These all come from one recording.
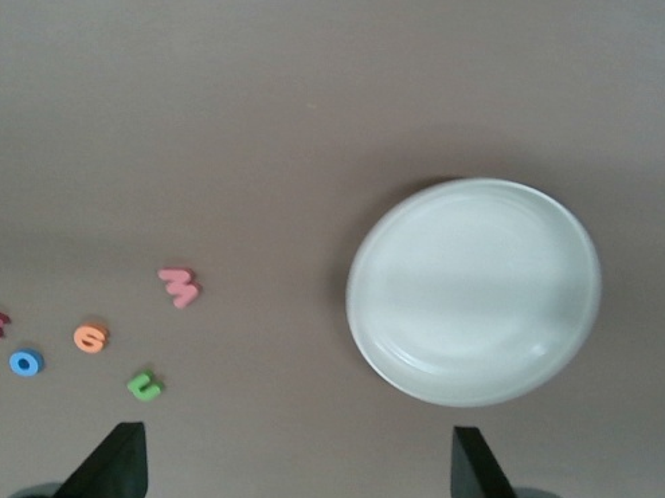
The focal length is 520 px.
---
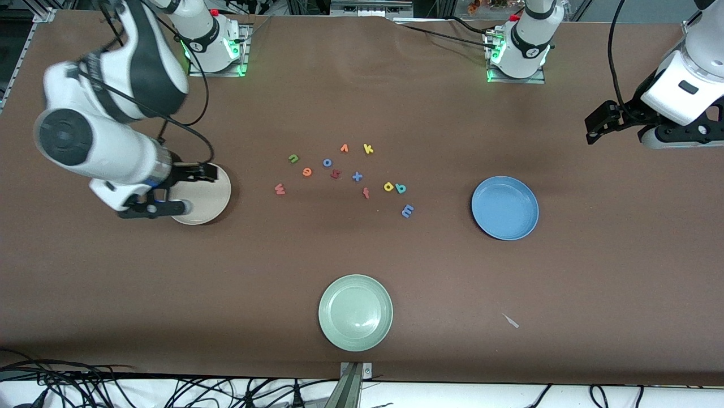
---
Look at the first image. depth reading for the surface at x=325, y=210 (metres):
0.414
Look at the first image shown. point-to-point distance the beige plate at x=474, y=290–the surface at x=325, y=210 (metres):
0.141
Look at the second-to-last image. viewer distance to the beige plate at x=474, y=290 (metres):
0.431
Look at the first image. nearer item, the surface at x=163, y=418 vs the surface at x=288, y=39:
surface at x=288, y=39
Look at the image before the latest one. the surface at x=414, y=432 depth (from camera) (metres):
0.488
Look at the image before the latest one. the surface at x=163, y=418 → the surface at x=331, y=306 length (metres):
0.197
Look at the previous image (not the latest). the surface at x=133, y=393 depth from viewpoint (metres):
0.478
